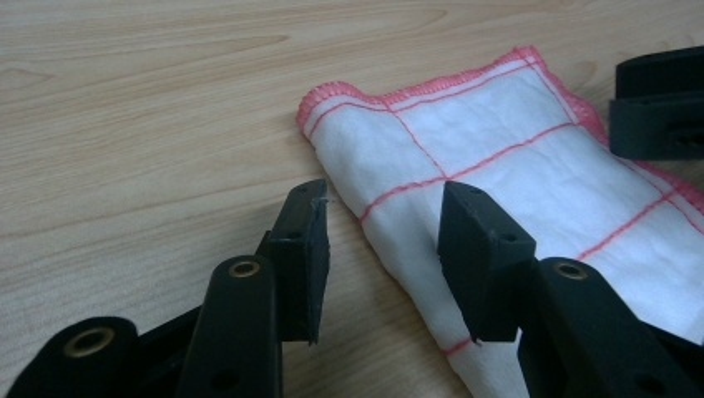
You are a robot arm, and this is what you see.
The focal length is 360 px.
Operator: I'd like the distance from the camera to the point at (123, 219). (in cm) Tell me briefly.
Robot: Relative to the camera, the point at (123, 219) sits at a depth of 10.8 centimetres.
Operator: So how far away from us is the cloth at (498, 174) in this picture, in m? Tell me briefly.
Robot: The cloth at (498, 174) lies at roughly 0.134 metres from the camera.
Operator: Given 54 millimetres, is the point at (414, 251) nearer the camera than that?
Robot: no
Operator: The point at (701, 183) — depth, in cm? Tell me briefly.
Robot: From the viewpoint of this photo, the point at (701, 183) is 16.6 centimetres away.
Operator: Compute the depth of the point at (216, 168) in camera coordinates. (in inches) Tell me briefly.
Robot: In camera coordinates, the point at (216, 168) has a depth of 4.9 inches.
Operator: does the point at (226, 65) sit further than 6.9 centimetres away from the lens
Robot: yes
